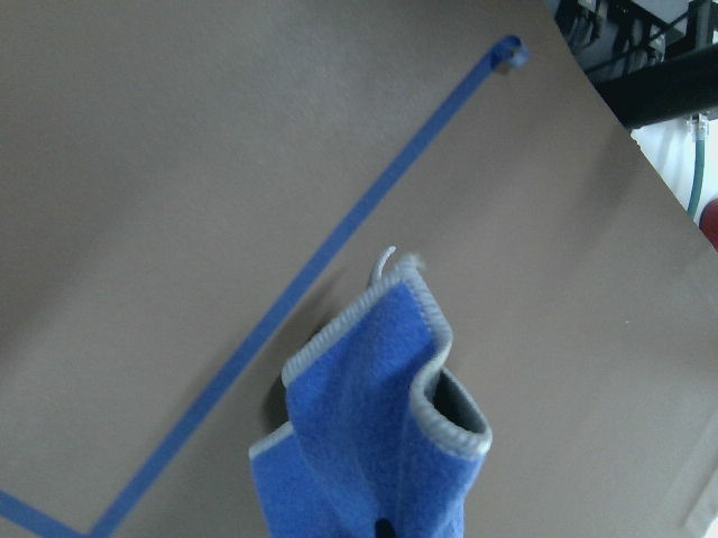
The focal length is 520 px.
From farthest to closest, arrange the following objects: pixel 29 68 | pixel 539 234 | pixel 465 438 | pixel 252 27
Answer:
pixel 539 234 > pixel 252 27 > pixel 29 68 > pixel 465 438

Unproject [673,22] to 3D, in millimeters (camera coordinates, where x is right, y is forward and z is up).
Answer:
(255, 420, 199)

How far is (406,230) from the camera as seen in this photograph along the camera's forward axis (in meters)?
0.313

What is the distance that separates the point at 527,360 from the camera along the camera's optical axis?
1.147 ft

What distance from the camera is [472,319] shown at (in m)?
0.333

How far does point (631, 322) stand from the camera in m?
0.382

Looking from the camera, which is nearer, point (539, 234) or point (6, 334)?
point (6, 334)

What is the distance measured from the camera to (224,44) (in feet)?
0.880

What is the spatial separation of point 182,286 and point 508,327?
0.677 ft

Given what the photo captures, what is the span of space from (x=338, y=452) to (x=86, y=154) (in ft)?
0.601

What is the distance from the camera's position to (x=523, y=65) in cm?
33.3

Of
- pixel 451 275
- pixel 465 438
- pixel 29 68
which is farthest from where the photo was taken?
pixel 451 275

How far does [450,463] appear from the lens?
0.452 feet

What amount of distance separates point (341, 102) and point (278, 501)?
21.1cm

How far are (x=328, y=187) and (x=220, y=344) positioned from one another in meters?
0.105

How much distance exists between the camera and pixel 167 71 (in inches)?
10.21

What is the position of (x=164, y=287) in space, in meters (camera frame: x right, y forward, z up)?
(-0.100, 0.266, -0.010)

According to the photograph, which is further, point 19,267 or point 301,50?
point 301,50

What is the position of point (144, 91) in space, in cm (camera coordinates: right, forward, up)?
(-10.7, 25.6, 8.7)

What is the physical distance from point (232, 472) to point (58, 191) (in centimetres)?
17.0

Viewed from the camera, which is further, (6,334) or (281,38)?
(281,38)

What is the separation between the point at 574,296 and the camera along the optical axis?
362 mm

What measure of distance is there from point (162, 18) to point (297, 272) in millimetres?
146
